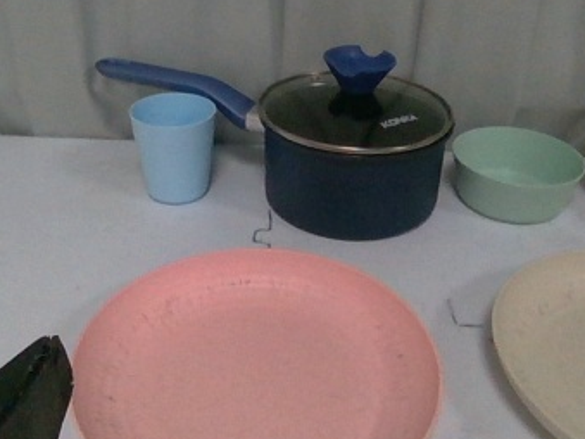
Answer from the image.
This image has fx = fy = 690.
Q: To get my fingers lined up with the pink plate @ x=259, y=388, which way and how far do I move sideways? Measure in cm. Tell me briefly.
A: Estimate: 1.6 cm left.
Q: Homework: in the wrist camera image, how far above or below the gripper axis is the pink plate @ x=259, y=388? Measure in cm. Tell me briefly.
A: Jog 25.7 cm down.
Q: How far into the scene is the pink plate @ x=259, y=388, counting from the camera? Measure in cm. Tell me briefly.
A: It's 44.3 cm away.
